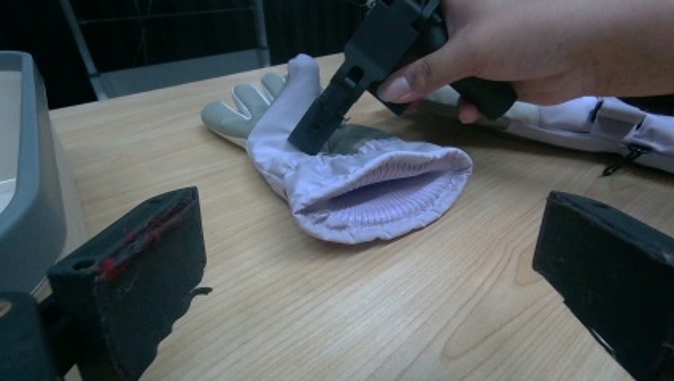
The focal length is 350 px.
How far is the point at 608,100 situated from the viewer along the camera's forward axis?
0.252 metres

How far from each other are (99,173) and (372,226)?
225 millimetres

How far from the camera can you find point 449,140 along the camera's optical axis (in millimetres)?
306

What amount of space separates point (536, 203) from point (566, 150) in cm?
9.8

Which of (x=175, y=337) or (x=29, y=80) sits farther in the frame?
(x=29, y=80)

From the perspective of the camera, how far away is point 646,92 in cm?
18.9

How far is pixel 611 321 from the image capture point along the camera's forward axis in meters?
0.071

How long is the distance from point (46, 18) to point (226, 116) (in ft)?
4.563

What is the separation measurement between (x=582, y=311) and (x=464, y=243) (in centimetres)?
11.6

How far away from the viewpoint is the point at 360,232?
0.188m

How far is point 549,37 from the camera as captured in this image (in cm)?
18.1

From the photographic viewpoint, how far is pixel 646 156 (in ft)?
0.812

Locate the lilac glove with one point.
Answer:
(358, 186)

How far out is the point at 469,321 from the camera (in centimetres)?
15.1

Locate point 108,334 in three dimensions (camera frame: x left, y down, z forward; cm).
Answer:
(3.7, 2.3, 5.5)

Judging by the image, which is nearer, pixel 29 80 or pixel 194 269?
pixel 194 269

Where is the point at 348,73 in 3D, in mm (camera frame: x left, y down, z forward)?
(-7, -69, 204)

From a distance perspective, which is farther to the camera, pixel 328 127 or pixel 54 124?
pixel 54 124
